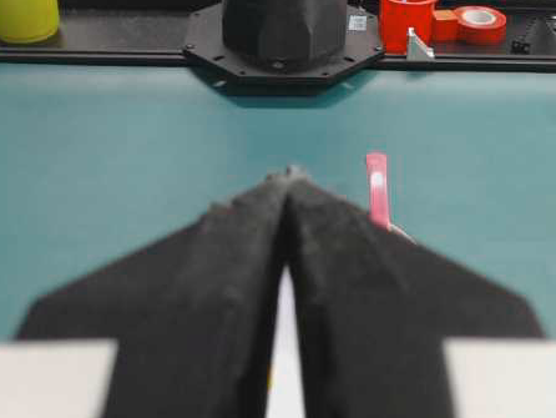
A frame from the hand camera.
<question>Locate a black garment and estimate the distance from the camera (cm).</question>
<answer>I don't see any black garment in this image.</answer>
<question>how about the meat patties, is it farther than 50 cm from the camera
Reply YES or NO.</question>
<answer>The camera can't see the meat patties from here.</answer>
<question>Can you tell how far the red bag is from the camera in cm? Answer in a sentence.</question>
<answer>I can't tell, because I don't see any red bag.</answer>
